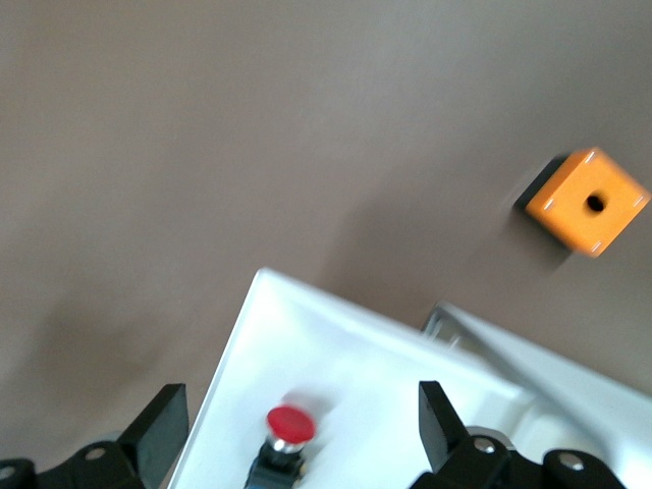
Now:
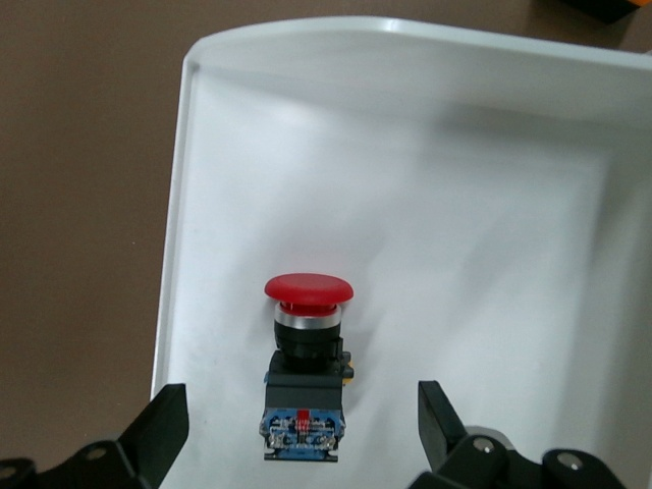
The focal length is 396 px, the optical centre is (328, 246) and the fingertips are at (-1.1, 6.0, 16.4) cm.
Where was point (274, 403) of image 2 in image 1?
[253, 482]
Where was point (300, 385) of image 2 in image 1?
[270, 476]
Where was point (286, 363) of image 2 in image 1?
[266, 461]
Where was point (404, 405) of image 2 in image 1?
out of view
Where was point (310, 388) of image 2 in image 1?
[276, 480]
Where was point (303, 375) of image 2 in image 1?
[274, 471]
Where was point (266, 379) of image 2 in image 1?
[251, 467]
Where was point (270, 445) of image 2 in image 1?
out of view
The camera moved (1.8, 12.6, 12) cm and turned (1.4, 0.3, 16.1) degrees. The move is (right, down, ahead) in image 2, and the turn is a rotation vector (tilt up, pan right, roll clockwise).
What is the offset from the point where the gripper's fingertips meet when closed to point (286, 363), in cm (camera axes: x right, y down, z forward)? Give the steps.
Same point in image 1: (266, 461)
Lens distortion: small
Without the rotation = (266, 461) rotated by (-1.4, -0.3, -16.1) degrees = (327, 483)
Parallax in y = 483 - 363 = 120 px
Pixels from centre = 483 - 246 = 237 px
Depth = (focal length * move down - pixels from centre * move ahead) / parallax = (396 * 12.6 - 237 * 12) / 120 = (4989.6 - 2844) / 120 = 2145.6 / 120 = 17.9 cm
Right of the camera = (x - centre x) * depth / focal length = (286 - 328) * 17.9 / 396 = -1.9 cm
Down from the camera = (y - centre y) * depth / focal length = (363 - 246) * 17.9 / 396 = 5.3 cm
From the fingertips = (right, down, depth) - fingertips = (-1.9, 5.3, 17.9) - (-1.1, 6.0, 16.4) = (-0.8, -0.7, 1.5) cm
Between the fingers? no
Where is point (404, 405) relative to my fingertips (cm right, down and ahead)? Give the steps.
Same point in image 1: out of view, so can't triangulate
Depth ≈ 20.3 cm
Right of the camera ≈ 4.0 cm
Down from the camera ≈ 8.3 cm
From the fingertips = (right, down, depth) - fingertips = (4.0, 8.3, 20.3) - (-1.1, 6.0, 16.4) = (5.1, 2.3, 3.9) cm
Between the fingers? no
